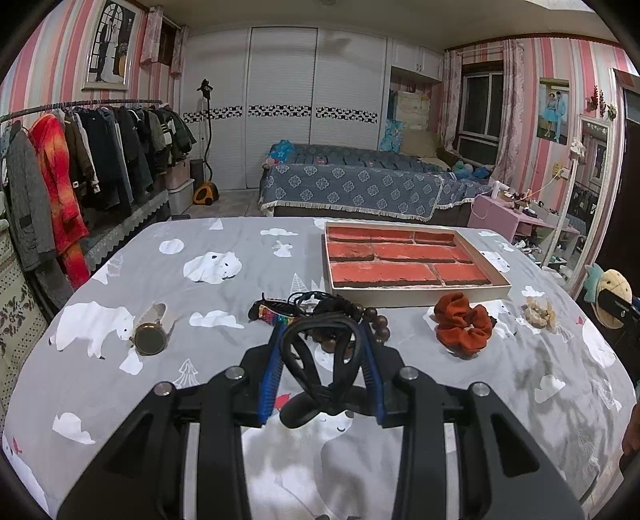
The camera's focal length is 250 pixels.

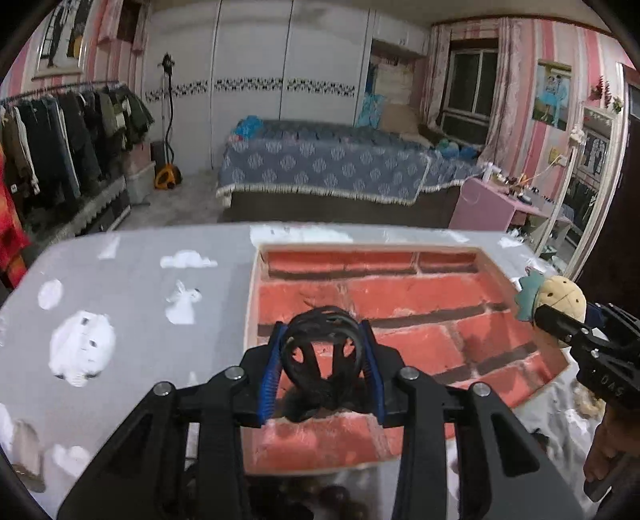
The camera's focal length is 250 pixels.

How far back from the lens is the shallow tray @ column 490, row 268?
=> about 30.6 cm
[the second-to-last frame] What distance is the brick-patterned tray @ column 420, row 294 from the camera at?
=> about 33.9 cm
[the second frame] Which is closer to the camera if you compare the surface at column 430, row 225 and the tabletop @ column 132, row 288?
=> the tabletop @ column 132, row 288
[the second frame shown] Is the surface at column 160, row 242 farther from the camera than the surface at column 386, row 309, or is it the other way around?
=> the surface at column 160, row 242
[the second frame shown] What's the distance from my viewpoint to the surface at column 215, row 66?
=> about 214.1 cm
